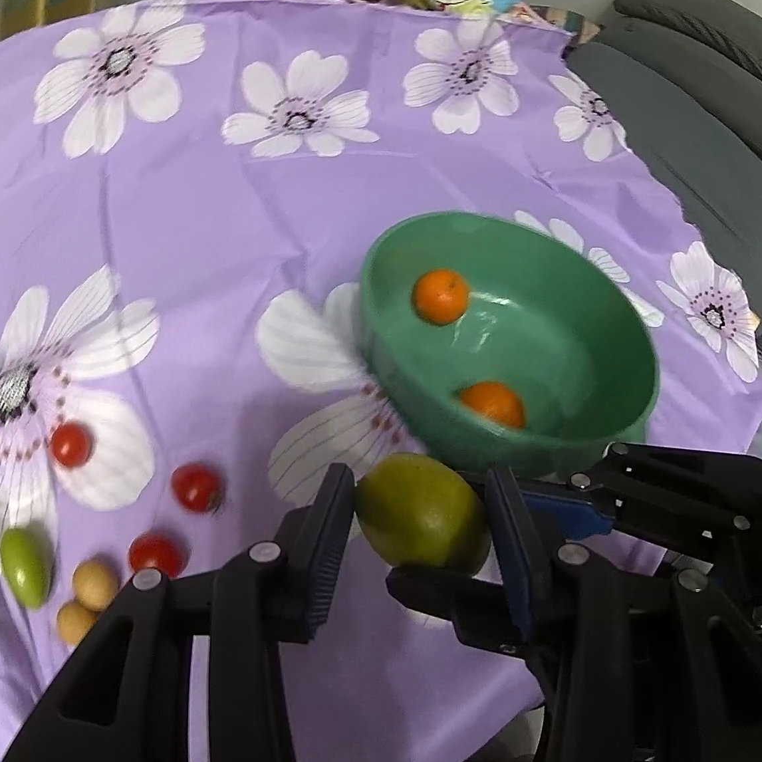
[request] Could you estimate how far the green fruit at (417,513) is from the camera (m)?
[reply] 0.110 m.
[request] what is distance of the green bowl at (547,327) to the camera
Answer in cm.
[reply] 32.6 cm.
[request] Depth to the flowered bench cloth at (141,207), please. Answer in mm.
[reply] 306 mm.
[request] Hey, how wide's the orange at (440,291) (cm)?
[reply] 4.2 cm.
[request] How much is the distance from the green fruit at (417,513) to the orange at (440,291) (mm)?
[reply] 210 mm.
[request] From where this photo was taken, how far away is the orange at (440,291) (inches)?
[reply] 11.6 in.
